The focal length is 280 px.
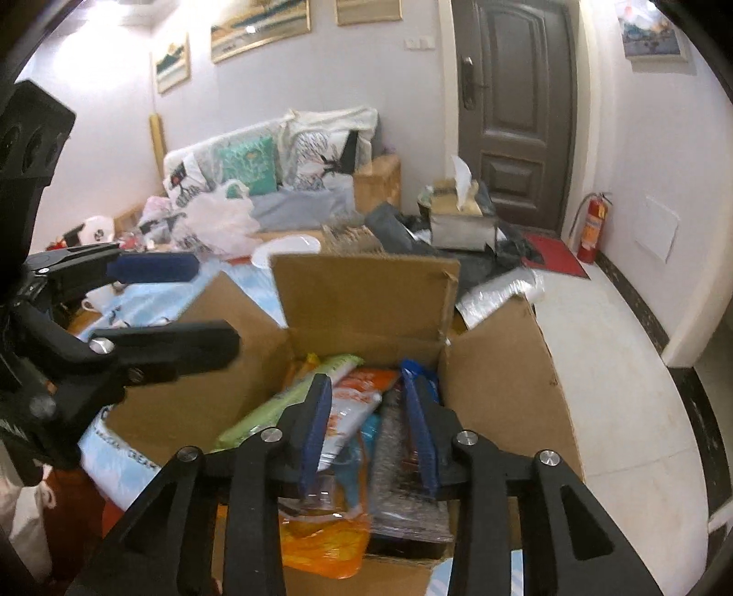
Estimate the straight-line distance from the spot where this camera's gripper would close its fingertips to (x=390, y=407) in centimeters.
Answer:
5.0

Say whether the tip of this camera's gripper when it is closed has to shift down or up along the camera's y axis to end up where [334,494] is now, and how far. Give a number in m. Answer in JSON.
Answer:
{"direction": "down", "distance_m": 0.055}

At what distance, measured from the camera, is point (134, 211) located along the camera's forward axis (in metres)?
1.51

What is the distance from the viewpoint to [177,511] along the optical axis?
0.04 meters

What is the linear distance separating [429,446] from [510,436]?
0.07 meters

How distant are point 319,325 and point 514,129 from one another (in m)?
2.03

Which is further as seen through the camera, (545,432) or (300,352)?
(300,352)

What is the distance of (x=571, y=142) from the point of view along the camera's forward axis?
131.4cm

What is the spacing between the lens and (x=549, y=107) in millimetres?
1229

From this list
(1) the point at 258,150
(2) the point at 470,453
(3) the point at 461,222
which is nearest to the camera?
(2) the point at 470,453

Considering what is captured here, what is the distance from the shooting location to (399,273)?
7.01 inches

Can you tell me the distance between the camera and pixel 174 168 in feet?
5.29

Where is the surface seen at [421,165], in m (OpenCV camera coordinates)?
(0.345, -0.909, 1.555)

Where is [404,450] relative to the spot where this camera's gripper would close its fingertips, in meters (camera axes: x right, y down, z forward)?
(0.020, 0.038, 0.010)

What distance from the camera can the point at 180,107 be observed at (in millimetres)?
1429

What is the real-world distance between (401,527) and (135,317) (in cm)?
58.8

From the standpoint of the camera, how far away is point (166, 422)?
12.4 cm

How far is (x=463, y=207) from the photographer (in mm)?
365

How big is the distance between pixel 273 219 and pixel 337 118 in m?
0.77

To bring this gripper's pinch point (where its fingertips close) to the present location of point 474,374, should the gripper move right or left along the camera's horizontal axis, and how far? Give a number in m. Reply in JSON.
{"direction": "right", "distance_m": 0.066}

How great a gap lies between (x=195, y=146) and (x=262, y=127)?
0.65 metres

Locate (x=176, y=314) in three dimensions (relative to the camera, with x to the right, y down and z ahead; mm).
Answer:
(-365, 3, 456)

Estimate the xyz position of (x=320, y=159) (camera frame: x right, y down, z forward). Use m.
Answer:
(-0.256, -0.870, 1.424)

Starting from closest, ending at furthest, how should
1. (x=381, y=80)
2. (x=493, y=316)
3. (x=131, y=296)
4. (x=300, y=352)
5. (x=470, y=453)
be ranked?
(x=470, y=453) < (x=493, y=316) < (x=300, y=352) < (x=131, y=296) < (x=381, y=80)

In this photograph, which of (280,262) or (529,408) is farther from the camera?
(280,262)

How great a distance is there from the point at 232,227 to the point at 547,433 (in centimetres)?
65.1

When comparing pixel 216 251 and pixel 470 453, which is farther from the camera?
pixel 216 251
